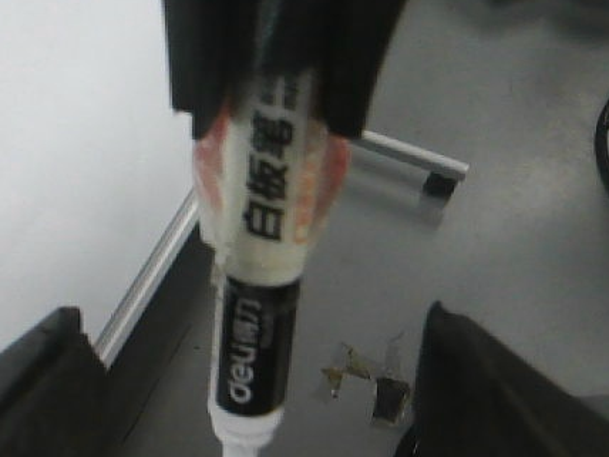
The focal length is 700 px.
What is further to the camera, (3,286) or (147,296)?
(147,296)

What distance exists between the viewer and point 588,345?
49.43 inches

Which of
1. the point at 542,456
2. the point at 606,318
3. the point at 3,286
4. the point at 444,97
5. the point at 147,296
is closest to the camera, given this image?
the point at 542,456

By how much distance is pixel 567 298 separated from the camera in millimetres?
1301

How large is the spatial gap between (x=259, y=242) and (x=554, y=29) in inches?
67.78

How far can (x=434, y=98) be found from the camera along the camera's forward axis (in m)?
1.542

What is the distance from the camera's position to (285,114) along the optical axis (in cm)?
9.9

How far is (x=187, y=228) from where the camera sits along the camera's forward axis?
0.461 m

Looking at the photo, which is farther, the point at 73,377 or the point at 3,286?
the point at 3,286

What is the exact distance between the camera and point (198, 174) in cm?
11.5

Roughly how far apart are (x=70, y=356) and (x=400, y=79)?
1.520 meters

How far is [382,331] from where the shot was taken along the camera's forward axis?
4.057ft

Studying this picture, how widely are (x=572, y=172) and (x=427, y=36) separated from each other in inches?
18.32

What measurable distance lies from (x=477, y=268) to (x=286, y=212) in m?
1.257

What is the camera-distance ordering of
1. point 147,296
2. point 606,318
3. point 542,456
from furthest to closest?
1. point 606,318
2. point 147,296
3. point 542,456

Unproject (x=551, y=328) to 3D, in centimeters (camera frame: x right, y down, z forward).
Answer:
(43.1, 17.3, 126.8)

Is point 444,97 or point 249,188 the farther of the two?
point 444,97

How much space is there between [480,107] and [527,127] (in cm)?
10.5

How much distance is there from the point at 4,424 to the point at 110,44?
352mm

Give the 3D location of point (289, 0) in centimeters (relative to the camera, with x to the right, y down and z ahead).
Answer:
(-0.2, -3.0, 9.0)

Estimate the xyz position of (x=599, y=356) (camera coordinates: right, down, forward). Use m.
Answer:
(0.503, 0.218, 1.246)

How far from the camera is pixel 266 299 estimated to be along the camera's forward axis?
0.115 metres

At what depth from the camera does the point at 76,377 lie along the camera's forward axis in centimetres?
12.0
